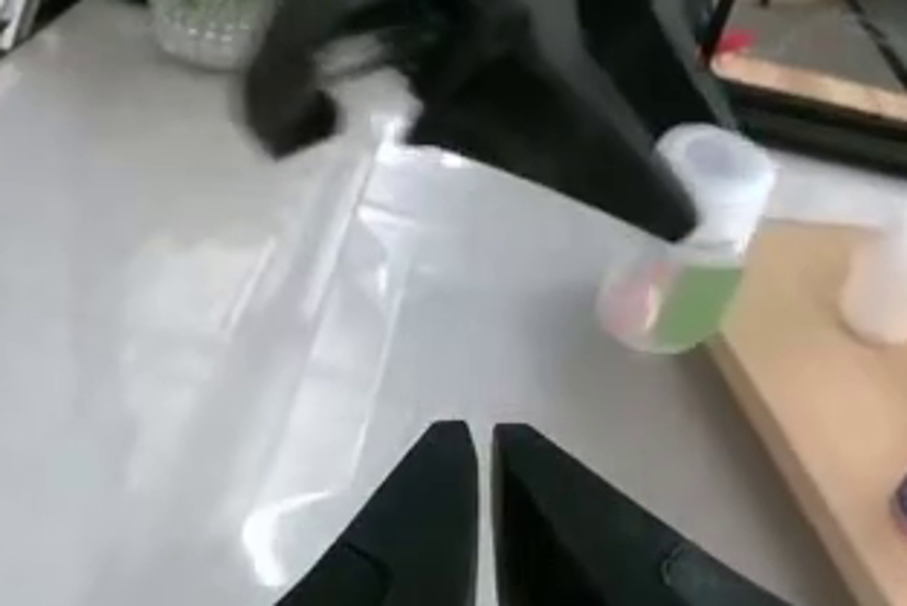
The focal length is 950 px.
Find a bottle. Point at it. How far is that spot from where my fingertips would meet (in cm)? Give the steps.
Where the fingertips would meet: at (502, 476), depth ≈ 10.9 cm
Bottle: at (685, 247), depth ≈ 26.3 cm
Ahead = object depth − fingertip depth = 26.3 − 10.9 = 15.4 cm
Right of the fingertips ≈ 6.6 cm
Down from the fingertips ≈ -3.7 cm
Straight-line distance = √(ahead² + right² + down²) = √(15.4² + 6.6² + (-3.7)²) = 17.2 cm
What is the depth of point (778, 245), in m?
0.472
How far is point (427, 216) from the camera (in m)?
0.528
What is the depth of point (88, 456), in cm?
35.2
